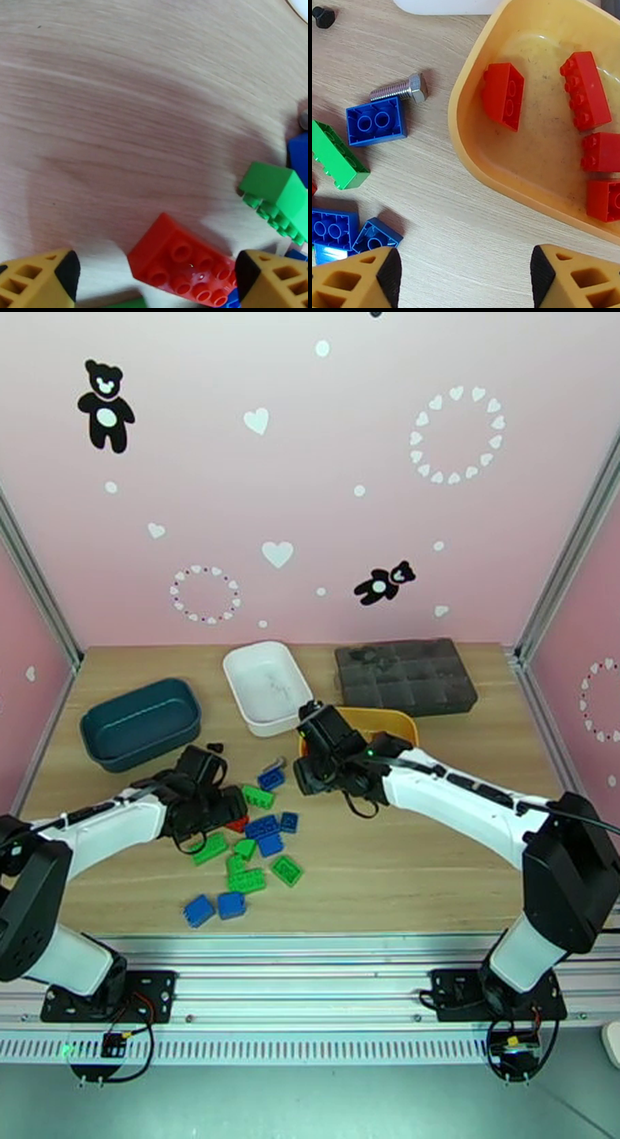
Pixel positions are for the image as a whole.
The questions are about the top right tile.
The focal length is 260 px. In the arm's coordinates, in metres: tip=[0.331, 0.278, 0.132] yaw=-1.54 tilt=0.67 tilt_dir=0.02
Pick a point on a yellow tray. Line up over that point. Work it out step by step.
Yellow tray: at (461, 115)
Spot straight below the gripper: (464, 217)
Offset right in the image ≈ -0.002 m
Offset up in the image ≈ 0.073 m
Image right, in the arm's axes = (cos(yaw), sin(yaw)) = (cos(-1.54), sin(-1.54)) = (0.031, -1.000)
Image up, in the arm's axes = (-sin(yaw), cos(yaw)) = (1.000, 0.031)
Move = offset right · image right + offset up · image up = -0.002 · (0.031, -1.000) + 0.073 · (1.000, 0.031) = (0.073, 0.004) m
New position = tip + move = (0.331, 0.278) + (0.073, 0.004) = (0.404, 0.282) m
Length of the move = √(0.073² + 0.004²) = 0.073 m
Already lined up (within 0.02 m)? 0.073 ≥ 0.02, so no
